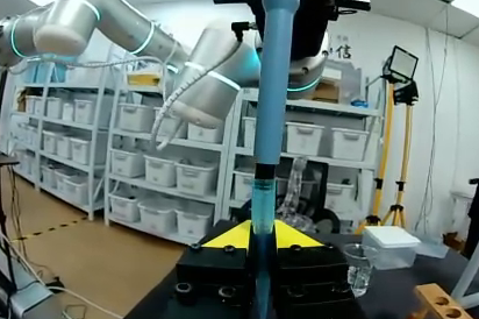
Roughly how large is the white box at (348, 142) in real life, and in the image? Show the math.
Actual span: about 22.3 cm
Edges: (347, 158), (350, 129)
Apparent span = sqrt((350 - 347)^2 + (158 - 129)^2) = 29 px
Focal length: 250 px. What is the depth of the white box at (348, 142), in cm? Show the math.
Distance from the camera = focal length * actual span / apparent span = 250 * 22.3 / 29 = 192.2 cm
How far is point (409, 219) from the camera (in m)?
2.131
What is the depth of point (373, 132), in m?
2.027
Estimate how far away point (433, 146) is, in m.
2.166
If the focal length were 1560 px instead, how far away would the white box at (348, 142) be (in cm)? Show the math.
Distance from the camera = focal length * actual span / apparent span = 1560 * 22.3 / 29 = 1199.6 cm
